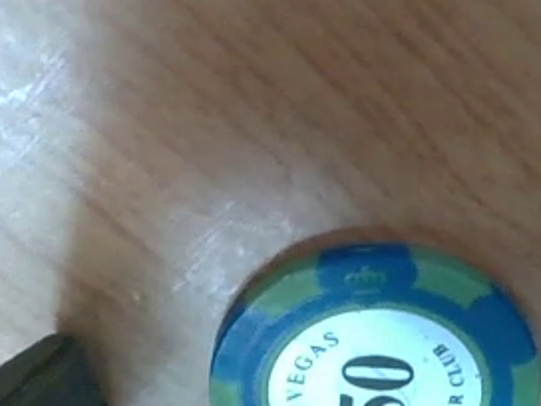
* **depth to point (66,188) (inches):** 3.5
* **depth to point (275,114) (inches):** 3.2
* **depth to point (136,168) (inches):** 3.4
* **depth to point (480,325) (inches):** 3.5
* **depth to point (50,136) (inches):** 3.4
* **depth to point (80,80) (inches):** 3.2
